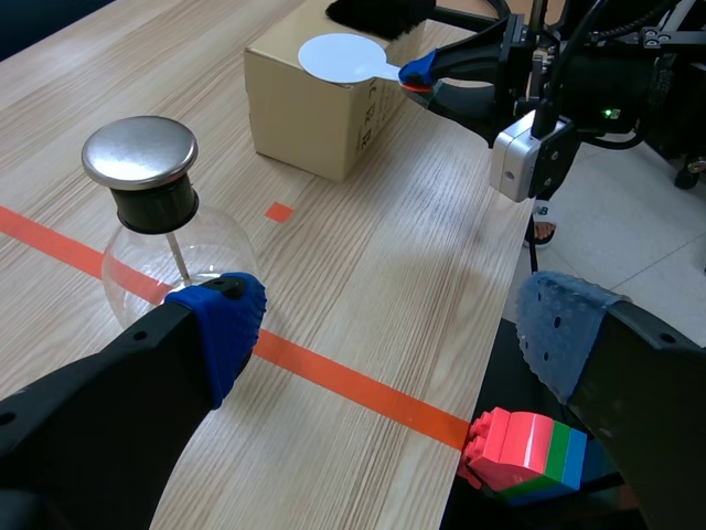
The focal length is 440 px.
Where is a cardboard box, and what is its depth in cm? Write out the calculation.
Pixel: (316, 115)
Edges: (262, 35), (358, 157)
Size in the image = √((358 − 262)² + (157 − 35)²) = 155 px
Real size ≈ 12.8 cm
Depth = focal length × real size / size in the image = 440 × 12.8 / 155 = 36.3 cm
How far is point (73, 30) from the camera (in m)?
0.512
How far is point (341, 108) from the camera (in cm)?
34.0
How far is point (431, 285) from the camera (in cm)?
34.5
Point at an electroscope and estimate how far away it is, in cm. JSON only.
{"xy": [167, 236], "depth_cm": 22.0}
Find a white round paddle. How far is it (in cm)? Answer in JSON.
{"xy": [343, 54], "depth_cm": 34.2}
